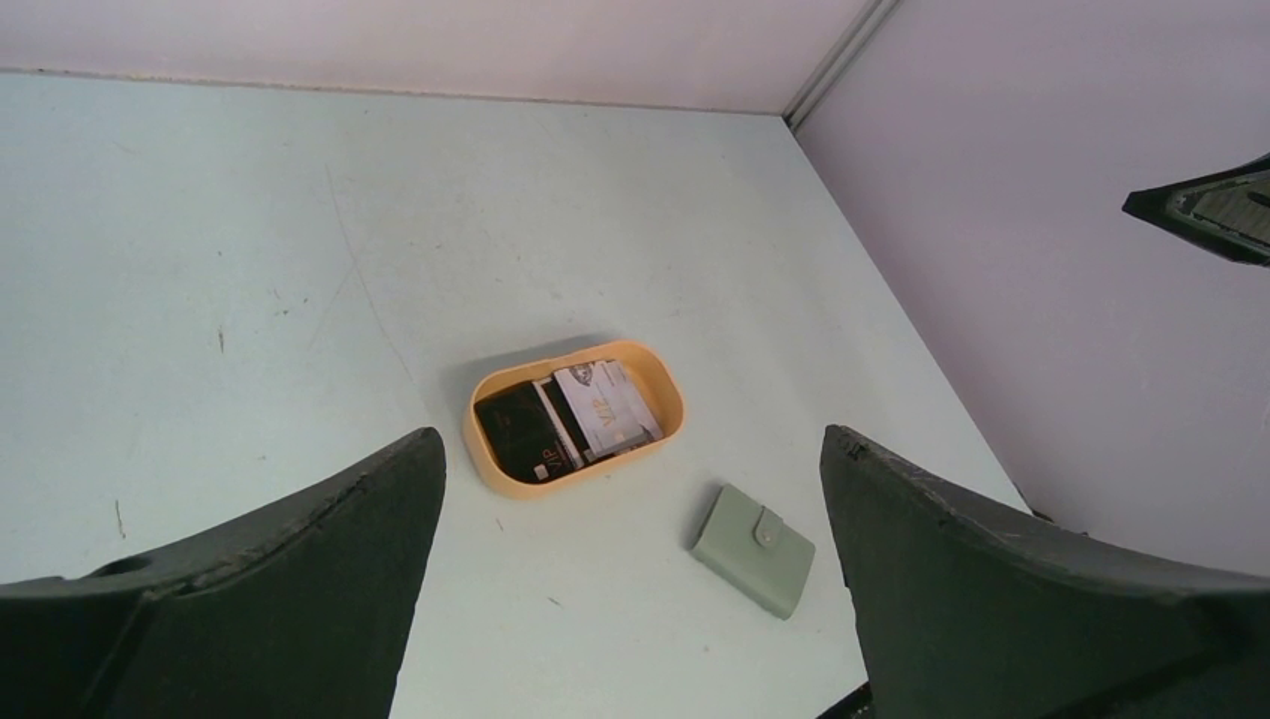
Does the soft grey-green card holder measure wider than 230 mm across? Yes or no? No.
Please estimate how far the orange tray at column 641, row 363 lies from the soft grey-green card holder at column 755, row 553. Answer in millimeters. The distance of the orange tray at column 641, row 363 from the soft grey-green card holder at column 755, row 553 is about 198 mm.
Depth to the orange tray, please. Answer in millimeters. The orange tray has a depth from the camera of 603 mm.
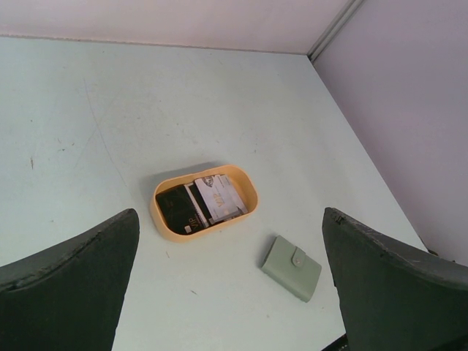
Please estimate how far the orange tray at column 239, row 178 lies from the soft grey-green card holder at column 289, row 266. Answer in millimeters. The distance of the orange tray at column 239, row 178 from the soft grey-green card holder at column 289, row 266 is about 184 mm.
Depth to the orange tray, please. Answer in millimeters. The orange tray has a depth from the camera of 601 mm.
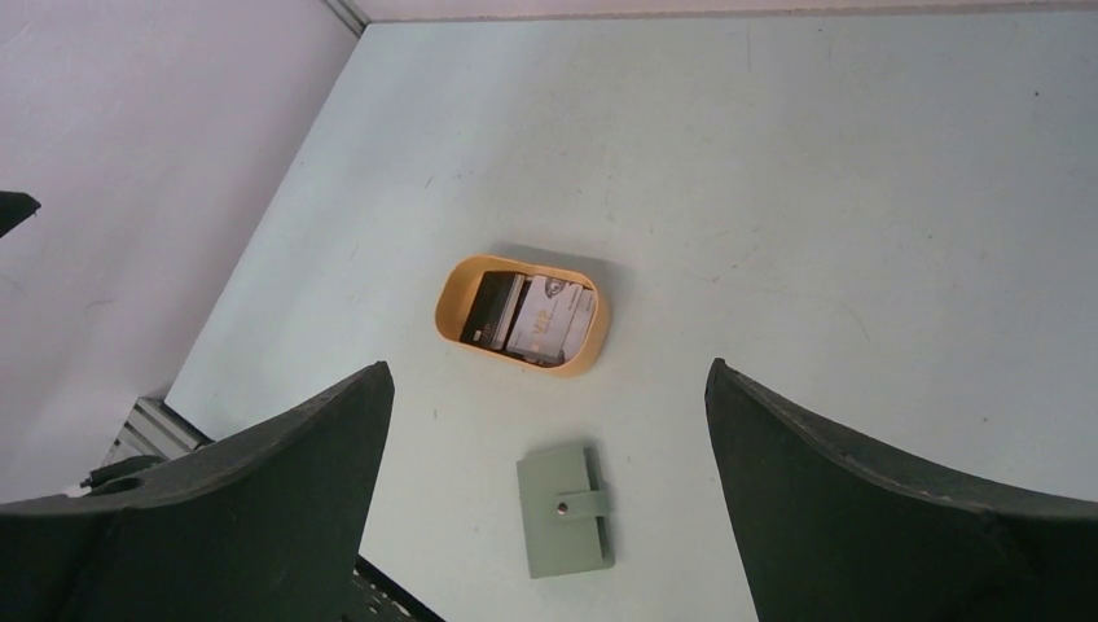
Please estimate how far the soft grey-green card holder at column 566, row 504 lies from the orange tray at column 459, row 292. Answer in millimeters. The distance of the soft grey-green card holder at column 566, row 504 from the orange tray at column 459, row 292 is about 263 mm.
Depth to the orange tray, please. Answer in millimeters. The orange tray has a depth from the camera of 627 mm.
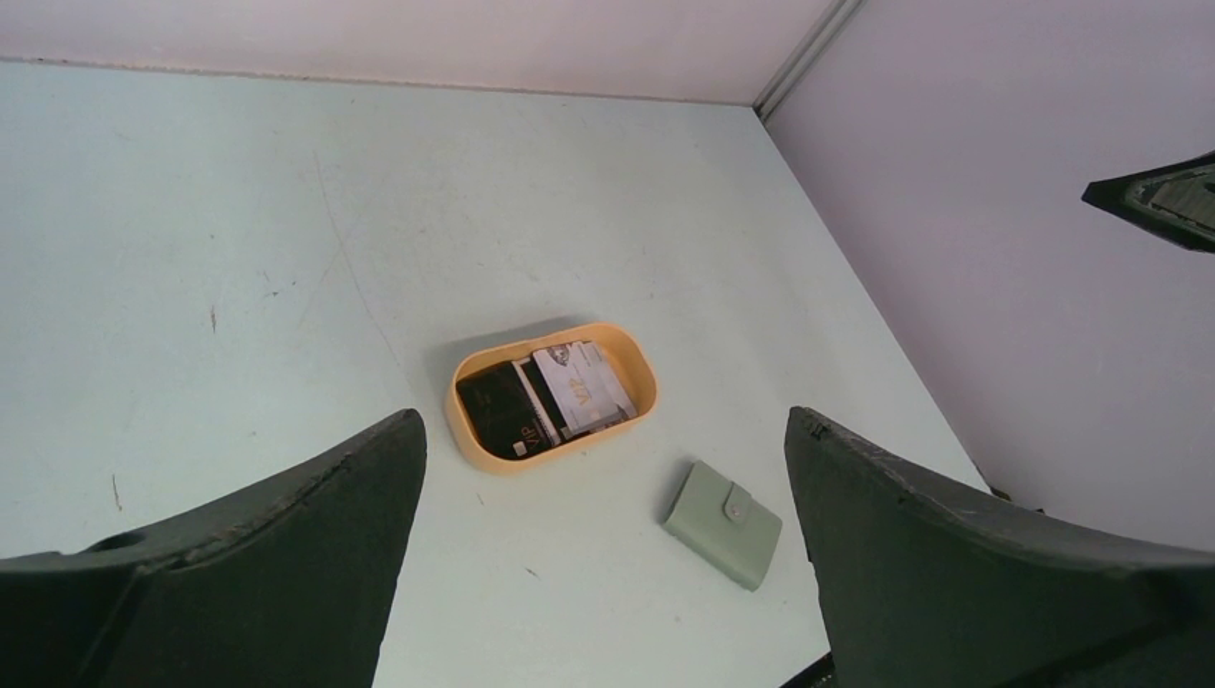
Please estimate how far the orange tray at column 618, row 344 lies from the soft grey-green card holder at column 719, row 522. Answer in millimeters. The distance of the orange tray at column 618, row 344 from the soft grey-green card holder at column 719, row 522 is about 191 mm.
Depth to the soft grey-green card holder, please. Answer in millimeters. The soft grey-green card holder has a depth from the camera of 562 mm.
